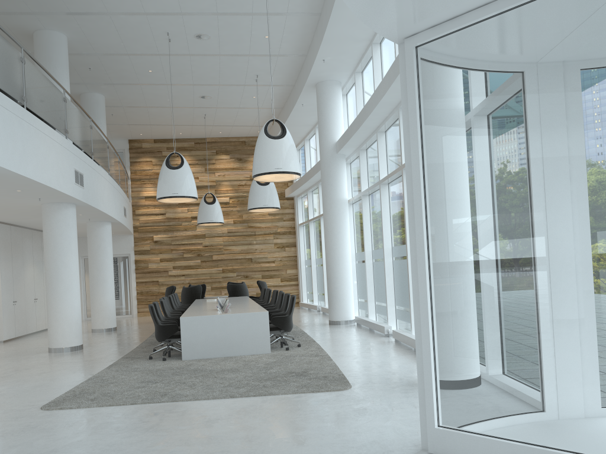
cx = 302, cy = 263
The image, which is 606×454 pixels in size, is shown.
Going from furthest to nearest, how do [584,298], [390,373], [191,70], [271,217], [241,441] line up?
1. [271,217]
2. [191,70]
3. [390,373]
4. [241,441]
5. [584,298]

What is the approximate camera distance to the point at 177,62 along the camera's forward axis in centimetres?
1291

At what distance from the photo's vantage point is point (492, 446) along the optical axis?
3.56 metres

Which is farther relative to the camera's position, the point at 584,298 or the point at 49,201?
the point at 49,201

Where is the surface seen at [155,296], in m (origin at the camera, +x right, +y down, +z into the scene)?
(-5.56, 1.25, 19.77)

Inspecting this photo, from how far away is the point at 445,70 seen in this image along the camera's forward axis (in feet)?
12.3

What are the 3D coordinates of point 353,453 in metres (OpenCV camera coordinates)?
(0.38, 1.46, 4.02)

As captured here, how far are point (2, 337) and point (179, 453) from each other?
11.2m

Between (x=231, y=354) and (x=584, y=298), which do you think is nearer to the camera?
(x=584, y=298)

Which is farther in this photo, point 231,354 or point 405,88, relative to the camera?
point 231,354

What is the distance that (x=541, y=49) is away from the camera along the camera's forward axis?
10.8 feet

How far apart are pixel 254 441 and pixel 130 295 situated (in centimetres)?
1654

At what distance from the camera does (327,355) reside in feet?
27.9

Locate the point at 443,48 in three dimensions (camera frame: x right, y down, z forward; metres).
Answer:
(1.01, -1.55, 3.77)

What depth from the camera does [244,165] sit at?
20291 millimetres

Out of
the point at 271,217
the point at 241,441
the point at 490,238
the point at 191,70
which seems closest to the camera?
the point at 490,238

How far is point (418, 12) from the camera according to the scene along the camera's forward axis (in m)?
3.56

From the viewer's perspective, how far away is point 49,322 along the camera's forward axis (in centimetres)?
1085

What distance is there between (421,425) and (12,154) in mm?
6939

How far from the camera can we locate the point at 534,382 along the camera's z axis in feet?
11.1

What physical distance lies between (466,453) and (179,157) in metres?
18.2

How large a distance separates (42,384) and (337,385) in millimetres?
4281

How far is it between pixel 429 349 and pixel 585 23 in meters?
2.31
